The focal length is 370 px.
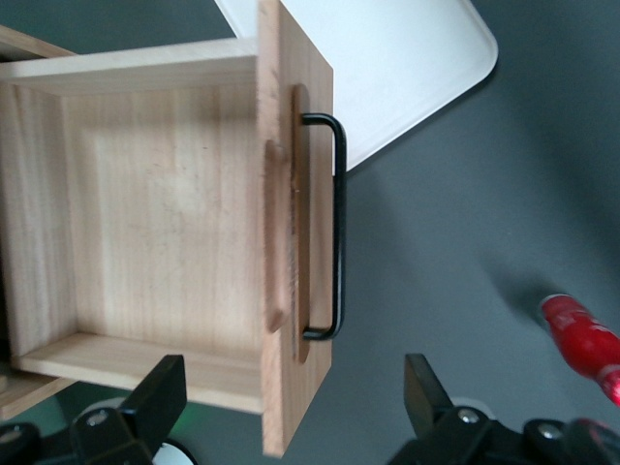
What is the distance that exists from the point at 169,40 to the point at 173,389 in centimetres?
60.6

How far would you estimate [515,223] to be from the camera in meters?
0.462

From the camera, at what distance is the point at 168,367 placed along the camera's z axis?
129 mm

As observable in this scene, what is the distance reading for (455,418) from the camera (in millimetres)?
94

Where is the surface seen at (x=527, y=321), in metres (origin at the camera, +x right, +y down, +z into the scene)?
(0.272, 0.113, 0.473)

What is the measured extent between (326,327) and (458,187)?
0.293 meters

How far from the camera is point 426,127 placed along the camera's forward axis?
1.575 feet

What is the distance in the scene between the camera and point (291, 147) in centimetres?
25.4

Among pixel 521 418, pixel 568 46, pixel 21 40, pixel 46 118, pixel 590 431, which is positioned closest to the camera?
pixel 590 431

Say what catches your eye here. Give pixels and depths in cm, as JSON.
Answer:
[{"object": "handle", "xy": [337, 223], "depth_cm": 26.3}]

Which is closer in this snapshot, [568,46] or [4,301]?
[4,301]

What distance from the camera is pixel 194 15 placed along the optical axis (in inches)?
22.21

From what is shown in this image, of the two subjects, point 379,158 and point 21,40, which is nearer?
point 21,40

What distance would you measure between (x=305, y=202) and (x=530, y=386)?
417 millimetres

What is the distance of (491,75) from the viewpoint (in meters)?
0.448

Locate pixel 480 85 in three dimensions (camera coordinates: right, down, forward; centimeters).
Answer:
(20.2, -18.0, 45.4)

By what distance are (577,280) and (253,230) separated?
394 millimetres

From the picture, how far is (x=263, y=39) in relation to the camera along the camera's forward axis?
0.226 metres
